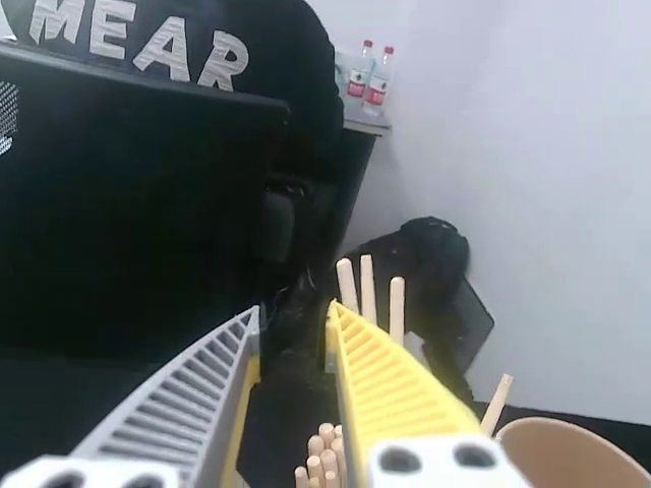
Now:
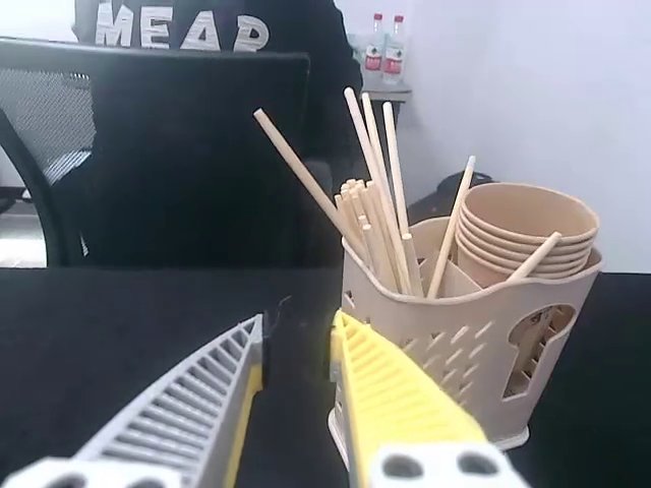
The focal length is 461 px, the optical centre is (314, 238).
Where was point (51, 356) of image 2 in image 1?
out of view
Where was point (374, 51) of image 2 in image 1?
[359, 77]
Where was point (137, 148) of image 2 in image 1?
[58, 173]
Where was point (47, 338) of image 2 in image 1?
out of view
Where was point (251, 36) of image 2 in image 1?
[227, 58]
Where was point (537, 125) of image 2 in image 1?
[517, 195]
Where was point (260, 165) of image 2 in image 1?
[213, 214]
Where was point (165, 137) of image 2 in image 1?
[96, 166]
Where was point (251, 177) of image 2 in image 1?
[199, 226]
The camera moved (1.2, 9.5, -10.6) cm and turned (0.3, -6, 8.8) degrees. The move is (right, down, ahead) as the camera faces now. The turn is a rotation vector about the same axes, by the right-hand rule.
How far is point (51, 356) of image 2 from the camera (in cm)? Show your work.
In image 1: out of view, so can't triangulate
Estimated depth ≈ 39.8 cm
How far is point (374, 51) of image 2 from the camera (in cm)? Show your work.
In image 1: (359, 77)
Lens distortion: small
With the camera's turn undone = (359, 77) rotated by (-0.3, 6, -8.8) degrees = (383, 69)
Shift in y = 69 - 51 = 18 px
Pixels from centre = 69 - 238 = -169 px
Depth = (focal length × move down - pixels from centre × move ahead) / shift = (461 × 9.5 - (-169) × (-10.6)) / 18 = (4379.5 - 1791.4) / 18 = 2588.1 / 18 = 143.8 cm
